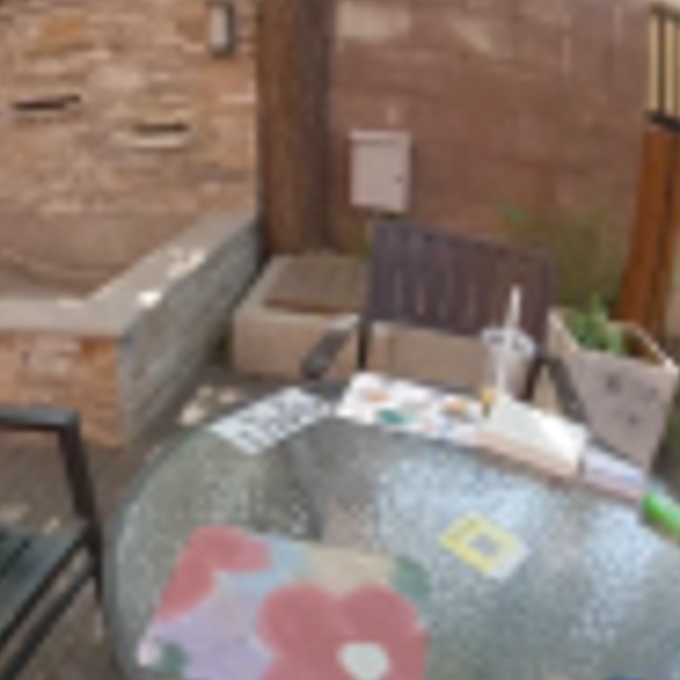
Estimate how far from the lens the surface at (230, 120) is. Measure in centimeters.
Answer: 337.2 centimeters from the camera.
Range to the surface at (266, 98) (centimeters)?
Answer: That's 323.7 centimeters.
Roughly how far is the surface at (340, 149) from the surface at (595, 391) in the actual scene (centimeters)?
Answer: I get 215.5 centimeters.
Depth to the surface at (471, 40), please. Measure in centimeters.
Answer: The surface at (471, 40) sits about 329.4 centimeters away.
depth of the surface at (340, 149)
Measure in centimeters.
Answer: Approximately 359.7 centimeters.
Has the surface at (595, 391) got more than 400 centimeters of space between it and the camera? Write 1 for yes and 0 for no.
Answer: 0
